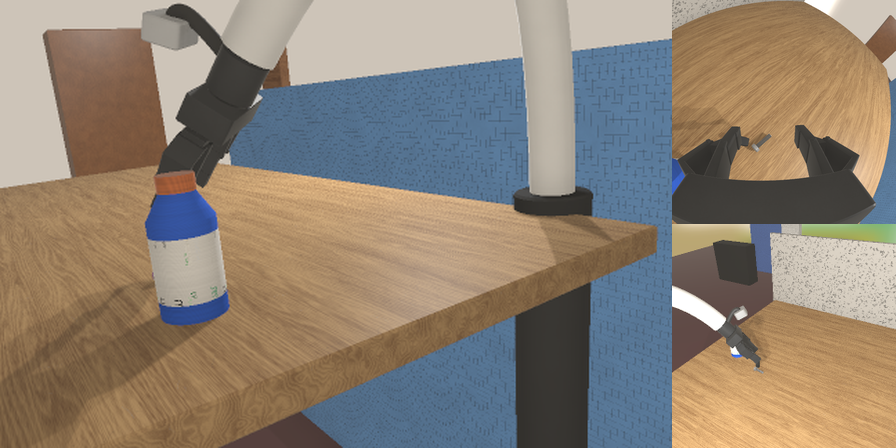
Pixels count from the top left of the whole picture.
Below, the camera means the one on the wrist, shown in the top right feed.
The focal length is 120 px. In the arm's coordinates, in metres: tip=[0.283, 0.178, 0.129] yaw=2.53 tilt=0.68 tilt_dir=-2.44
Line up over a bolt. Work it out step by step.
Bolt: at (760, 143)
Spot straight below the gripper: (760, 141)
Offset right in the picture: about 0.001 m
Offset up in the picture: about -0.003 m
Picture right, in the arm's axes = (cos(yaw), sin(yaw)) = (cos(2.53), sin(2.53)) = (-0.819, 0.574)
Picture up, in the arm's axes = (-sin(yaw), cos(yaw)) = (-0.574, -0.819)
Move = offset right * picture right + offset up * picture up = 0.001 * (-0.819, 0.574) + (-0.003) * (-0.574, -0.819) = (0.001, 0.003) m
Goal = tip + move = (0.283, 0.178) + (0.001, 0.003) = (0.284, 0.181) m
Length of the move = sqrt(0.001^2 + 0.003^2) = 0.003 m
Lined up before the move (within 0.02 m)? 0.003 < 0.02, so yes
